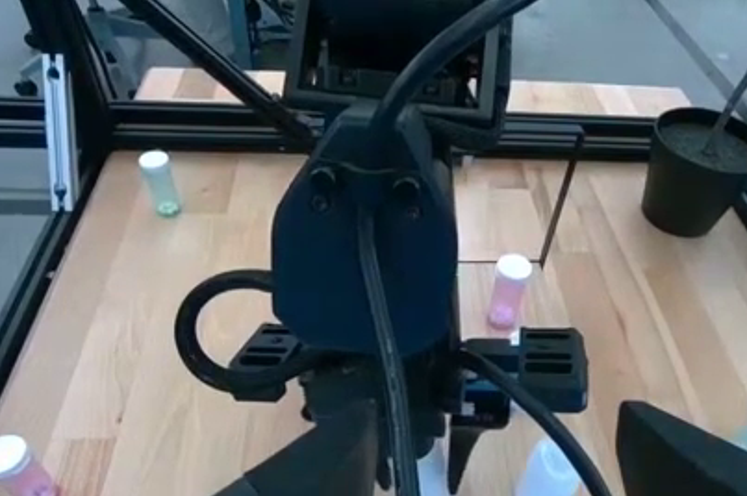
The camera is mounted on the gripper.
I need the distance between the fingertips and the pink bottle at pixel (6, 465). Round it. Don't use digits. Answer: thirty-eight centimetres
